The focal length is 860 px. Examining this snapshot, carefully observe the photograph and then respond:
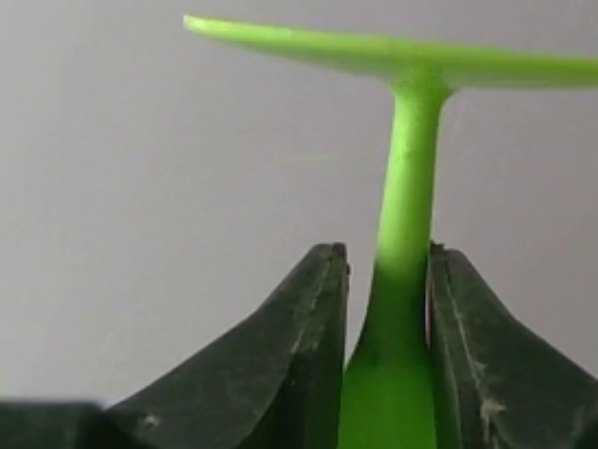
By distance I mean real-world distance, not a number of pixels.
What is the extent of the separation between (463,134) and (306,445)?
2.106ft

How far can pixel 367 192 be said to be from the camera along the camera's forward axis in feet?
2.33

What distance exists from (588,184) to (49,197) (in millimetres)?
445

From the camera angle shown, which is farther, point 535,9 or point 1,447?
point 535,9

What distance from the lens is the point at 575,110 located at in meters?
0.70

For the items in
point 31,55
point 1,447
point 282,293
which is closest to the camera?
point 1,447

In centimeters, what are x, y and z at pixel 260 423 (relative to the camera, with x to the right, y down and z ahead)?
(-0.3, 1.6, 7.3)

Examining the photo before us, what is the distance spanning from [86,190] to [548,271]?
0.40 meters

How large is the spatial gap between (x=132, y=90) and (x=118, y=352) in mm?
222

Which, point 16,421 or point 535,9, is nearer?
point 16,421

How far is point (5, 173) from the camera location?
2.272 ft

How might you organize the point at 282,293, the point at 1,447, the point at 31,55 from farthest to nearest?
the point at 31,55 > the point at 282,293 > the point at 1,447

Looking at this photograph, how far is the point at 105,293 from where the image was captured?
0.73m

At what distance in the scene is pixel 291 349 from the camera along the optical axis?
9.7cm

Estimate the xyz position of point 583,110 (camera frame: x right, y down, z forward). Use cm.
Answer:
(24.0, -9.6, 69.7)

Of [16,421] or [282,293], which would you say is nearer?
[16,421]

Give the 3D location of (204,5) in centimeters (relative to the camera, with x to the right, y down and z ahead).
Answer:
(-7.1, -16.8, 65.8)

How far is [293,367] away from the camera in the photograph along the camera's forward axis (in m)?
0.09

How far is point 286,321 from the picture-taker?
0.348ft

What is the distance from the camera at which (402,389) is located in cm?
13.9

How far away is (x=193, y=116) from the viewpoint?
0.69 meters

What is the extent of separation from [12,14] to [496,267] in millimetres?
439

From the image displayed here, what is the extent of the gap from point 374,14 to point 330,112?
8.6cm
